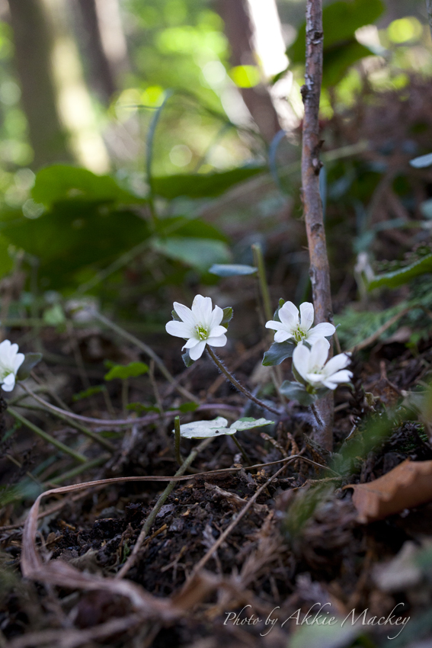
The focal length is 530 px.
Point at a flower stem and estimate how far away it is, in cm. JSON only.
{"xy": [237, 383], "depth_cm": 12.3}
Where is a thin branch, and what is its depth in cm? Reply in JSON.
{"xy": [159, 507], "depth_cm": 11.8}
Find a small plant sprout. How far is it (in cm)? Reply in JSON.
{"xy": [219, 427], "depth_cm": 12.4}
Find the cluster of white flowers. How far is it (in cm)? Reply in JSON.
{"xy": [286, 330], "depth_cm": 11.6}
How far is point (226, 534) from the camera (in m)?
0.104
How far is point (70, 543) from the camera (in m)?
0.121
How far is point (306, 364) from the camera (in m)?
0.105
